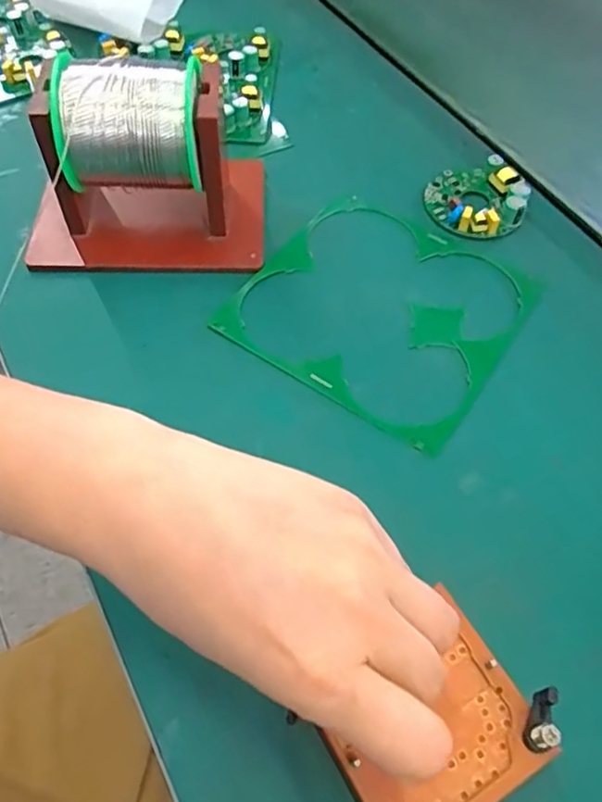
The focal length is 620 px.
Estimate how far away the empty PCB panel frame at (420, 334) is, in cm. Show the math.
Edge pixels: (274, 253), (489, 379)
Real span: about 14.5 cm
Span in the image = sqrt((489 - 274)^2 + (379 - 253)^2) = 249 px
Depth = focal length * real span / span in the image = 620 * 14.5 / 249 = 36.1 cm
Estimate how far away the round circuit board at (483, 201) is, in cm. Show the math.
Edge pixels: (422, 194), (530, 194)
Real span: about 7.1 cm
Span in the image = 530 - 422 = 108 px
Depth = focal length * real span / span in the image = 620 * 7.1 / 108 = 40.8 cm
